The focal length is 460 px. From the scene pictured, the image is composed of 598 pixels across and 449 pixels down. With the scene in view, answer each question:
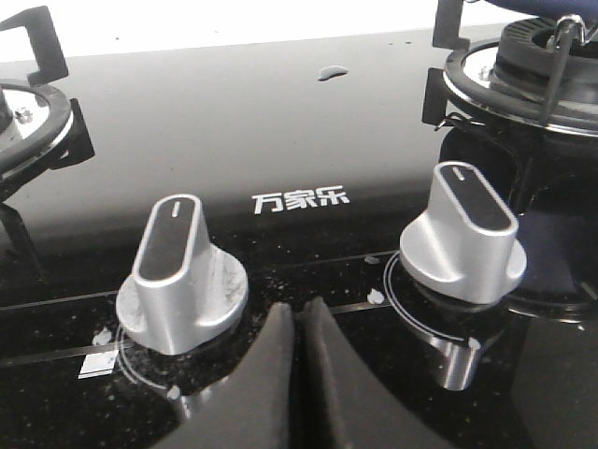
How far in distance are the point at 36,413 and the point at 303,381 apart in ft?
0.316

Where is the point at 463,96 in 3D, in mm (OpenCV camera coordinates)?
(113, -75, 320)

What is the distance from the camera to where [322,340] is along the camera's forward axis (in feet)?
0.302

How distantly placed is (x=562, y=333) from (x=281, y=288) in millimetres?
100

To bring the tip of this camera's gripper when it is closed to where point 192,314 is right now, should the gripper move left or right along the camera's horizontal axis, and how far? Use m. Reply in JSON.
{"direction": "left", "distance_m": 0.031}

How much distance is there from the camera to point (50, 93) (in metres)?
0.337

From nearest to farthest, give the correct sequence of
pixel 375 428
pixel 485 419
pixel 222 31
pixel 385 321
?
pixel 375 428 → pixel 485 419 → pixel 385 321 → pixel 222 31

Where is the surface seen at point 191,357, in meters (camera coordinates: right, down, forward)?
(-0.036, 0.050, 0.153)

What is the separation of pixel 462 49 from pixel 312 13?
0.220m

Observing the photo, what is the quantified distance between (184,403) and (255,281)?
0.056 meters

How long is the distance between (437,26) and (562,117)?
0.147 m

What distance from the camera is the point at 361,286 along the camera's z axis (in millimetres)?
179

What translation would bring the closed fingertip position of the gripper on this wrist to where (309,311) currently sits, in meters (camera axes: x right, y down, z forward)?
(0.003, -0.009, -0.010)

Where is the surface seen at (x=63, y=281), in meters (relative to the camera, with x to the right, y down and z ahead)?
(-0.098, 0.031, 0.193)

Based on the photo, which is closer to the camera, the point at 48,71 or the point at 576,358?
the point at 576,358

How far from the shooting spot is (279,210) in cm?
22.7

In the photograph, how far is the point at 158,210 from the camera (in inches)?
6.02

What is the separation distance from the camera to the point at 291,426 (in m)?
0.092

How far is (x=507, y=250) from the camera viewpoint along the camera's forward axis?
14.3cm

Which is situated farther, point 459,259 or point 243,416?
point 459,259

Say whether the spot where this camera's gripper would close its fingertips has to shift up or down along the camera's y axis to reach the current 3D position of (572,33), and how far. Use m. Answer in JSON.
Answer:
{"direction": "up", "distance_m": 0.122}

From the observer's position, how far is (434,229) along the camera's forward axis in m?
0.164

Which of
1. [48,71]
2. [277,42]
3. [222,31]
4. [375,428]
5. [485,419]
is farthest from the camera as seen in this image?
[222,31]

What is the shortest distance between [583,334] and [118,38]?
524 mm

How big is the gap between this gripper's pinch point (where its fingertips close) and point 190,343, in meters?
0.040

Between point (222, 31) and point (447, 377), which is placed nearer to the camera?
point (447, 377)

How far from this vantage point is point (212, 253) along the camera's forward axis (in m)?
0.157
